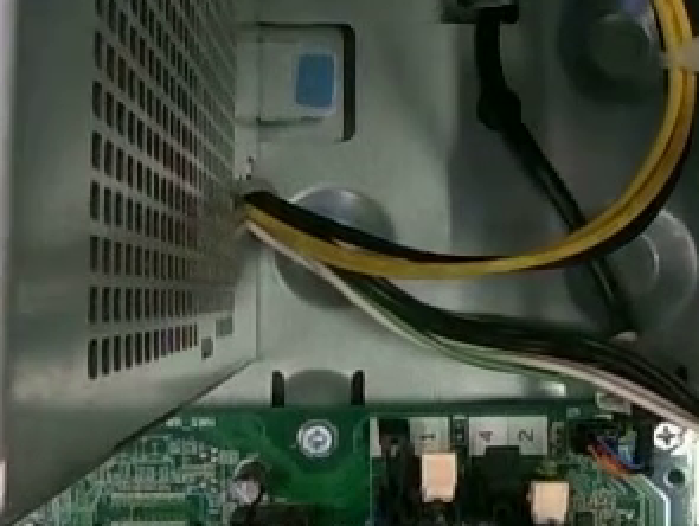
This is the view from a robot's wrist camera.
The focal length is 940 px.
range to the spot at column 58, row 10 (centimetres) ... 6.5
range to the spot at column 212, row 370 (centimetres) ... 14.2
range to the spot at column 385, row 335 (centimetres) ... 20.6
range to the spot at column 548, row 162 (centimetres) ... 20.9
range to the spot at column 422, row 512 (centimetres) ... 18.7
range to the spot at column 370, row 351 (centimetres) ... 20.6
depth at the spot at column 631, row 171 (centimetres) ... 20.9
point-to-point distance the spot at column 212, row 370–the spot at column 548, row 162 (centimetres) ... 10.1
